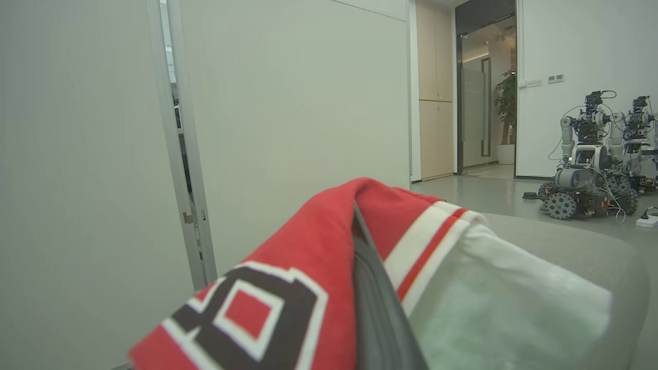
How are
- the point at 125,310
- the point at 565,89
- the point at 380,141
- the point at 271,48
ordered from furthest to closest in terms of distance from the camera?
the point at 565,89 → the point at 380,141 → the point at 271,48 → the point at 125,310

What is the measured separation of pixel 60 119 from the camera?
607 millimetres

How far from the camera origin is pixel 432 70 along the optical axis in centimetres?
346.2

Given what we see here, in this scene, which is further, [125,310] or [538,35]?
[538,35]

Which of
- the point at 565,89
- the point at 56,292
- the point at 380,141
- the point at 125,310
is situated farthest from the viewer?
the point at 565,89

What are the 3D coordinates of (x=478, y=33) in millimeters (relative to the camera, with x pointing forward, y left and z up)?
(3634, -2221, 2236)

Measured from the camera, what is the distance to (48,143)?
59.7cm

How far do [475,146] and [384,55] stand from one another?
3521 mm

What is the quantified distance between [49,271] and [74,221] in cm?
14.3

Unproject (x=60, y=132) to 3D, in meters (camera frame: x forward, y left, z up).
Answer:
(0.610, 0.686, 0.131)

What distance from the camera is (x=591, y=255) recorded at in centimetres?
58.2

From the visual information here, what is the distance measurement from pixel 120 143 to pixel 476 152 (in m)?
4.47

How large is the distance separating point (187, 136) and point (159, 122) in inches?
3.29

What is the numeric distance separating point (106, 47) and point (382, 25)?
103.0 centimetres

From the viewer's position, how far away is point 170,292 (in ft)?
2.55

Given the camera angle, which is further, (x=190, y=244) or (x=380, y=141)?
(x=380, y=141)

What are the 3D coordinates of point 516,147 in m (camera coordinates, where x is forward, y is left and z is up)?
(3.262, -2.487, 0.476)

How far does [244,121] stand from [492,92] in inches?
178.68

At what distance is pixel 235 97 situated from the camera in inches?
32.83

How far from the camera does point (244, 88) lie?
2.772 feet

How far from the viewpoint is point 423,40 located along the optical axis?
10.902 ft

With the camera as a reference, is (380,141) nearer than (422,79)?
Yes

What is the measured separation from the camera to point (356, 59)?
3.511 feet
